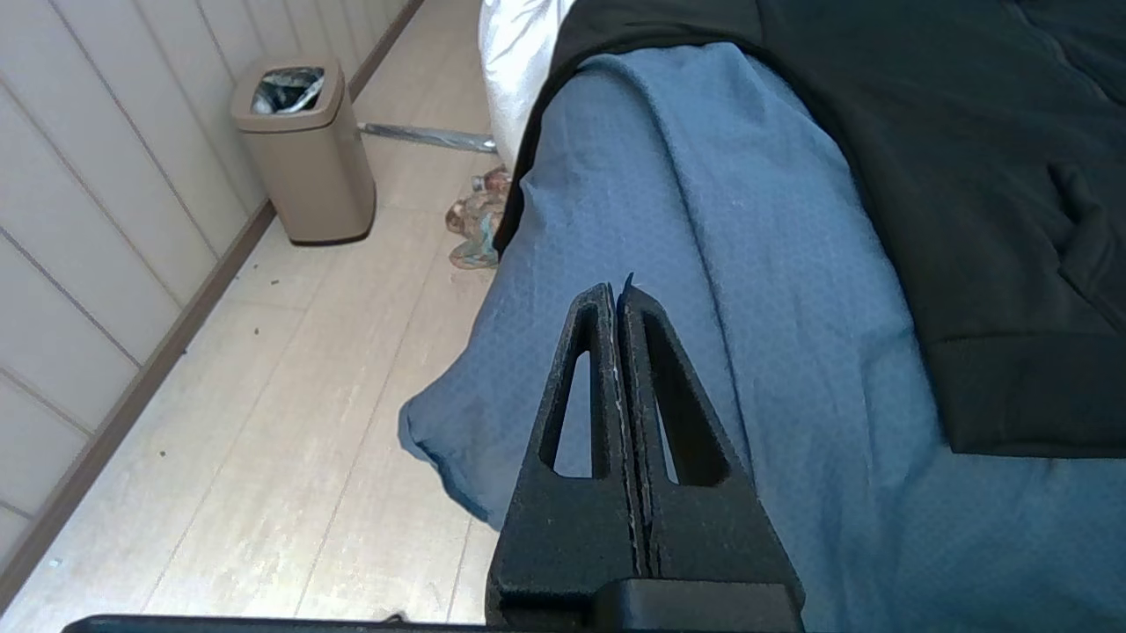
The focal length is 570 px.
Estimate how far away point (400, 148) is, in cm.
143.1
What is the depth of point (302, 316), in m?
1.106
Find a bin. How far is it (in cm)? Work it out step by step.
Position in the image: (303, 149)
Edges: (278, 59), (330, 244)
Size in the image = sqrt((330 - 278)^2 + (244 - 59)^2) = 192 px
Real size ≈ 37.0 cm
Distance = focal length * real size / size in the image = 570 * 37.0 / 192 = 109.8 cm
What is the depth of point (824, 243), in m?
0.371
